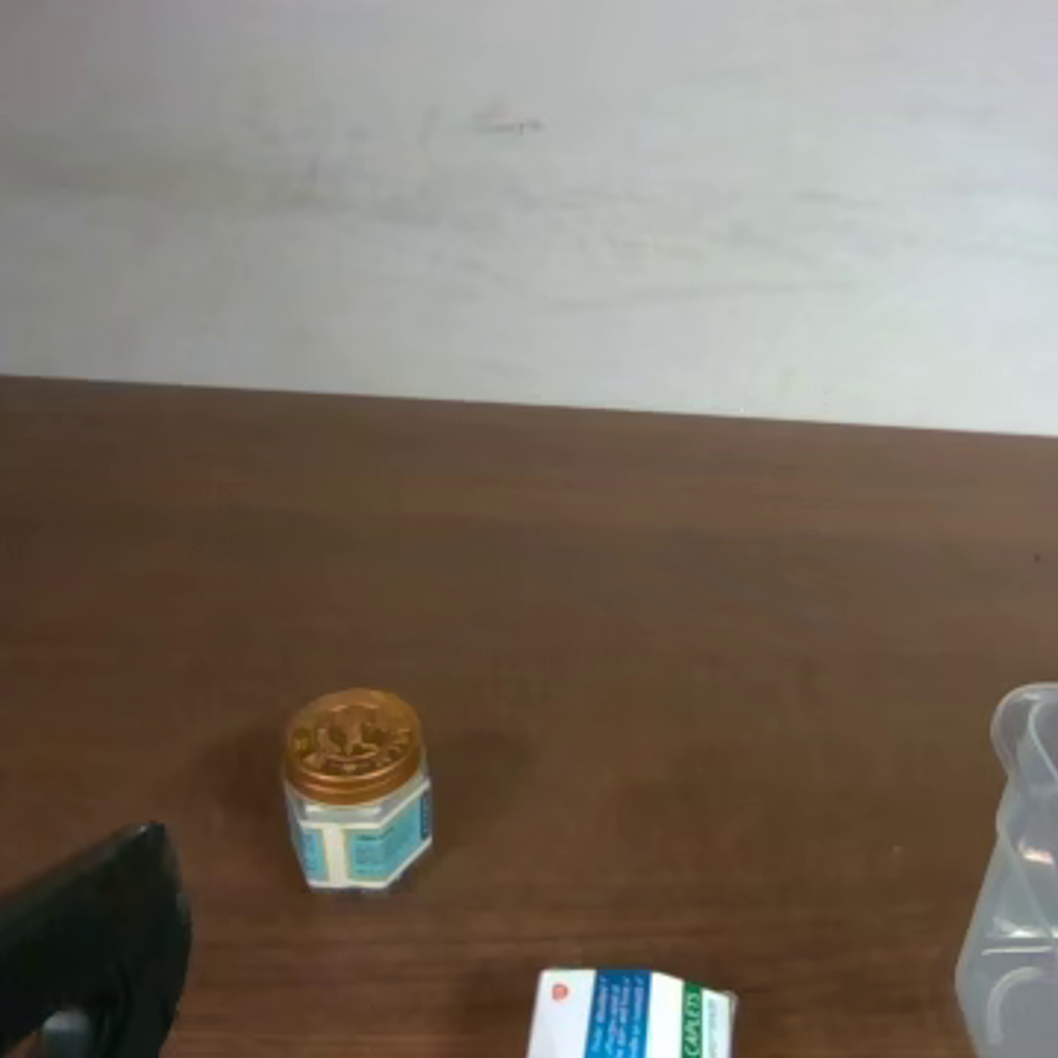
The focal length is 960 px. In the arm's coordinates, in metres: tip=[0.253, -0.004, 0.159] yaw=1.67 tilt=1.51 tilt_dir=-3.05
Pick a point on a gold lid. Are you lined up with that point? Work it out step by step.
Gold lid: pixel (354, 736)
Going straight down, the gripper lands: below the picture
Gap right in the picture ≈ -0.076 m
Gap up in the picture ≈ 0.144 m
Picture right, in the arm's axes = (cos(yaw), sin(yaw)) = (cos(1.67), sin(1.67)) = (-0.099, 0.995)
Picture up, in the arm's axes = (-sin(yaw), cos(yaw)) = (-0.995, -0.099)
Move = gap right * picture right + gap up * picture up = -0.076 * (-0.099, 0.995) + 0.144 * (-0.995, -0.099) = (-0.136, -0.090) m
New position = tip + move = (0.253, -0.004) + (-0.136, -0.090) = (0.117, -0.094) m
Length of the move = sqrt((-0.136)^2 + (-0.090)^2) = 0.163 m
Lined up (within 0.02 m)? 0.163 >= 0.02, so no
